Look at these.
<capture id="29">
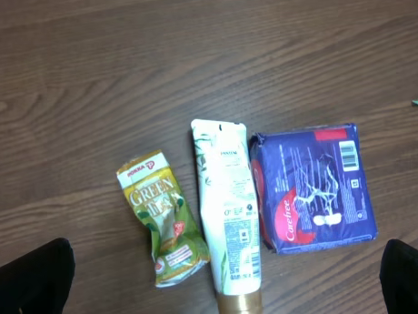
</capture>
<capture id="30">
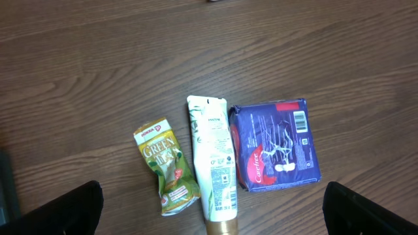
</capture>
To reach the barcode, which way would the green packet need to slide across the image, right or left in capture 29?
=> right
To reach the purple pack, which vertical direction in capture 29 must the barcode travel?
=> down
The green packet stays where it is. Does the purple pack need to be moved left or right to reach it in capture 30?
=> left
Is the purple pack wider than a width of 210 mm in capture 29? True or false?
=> false
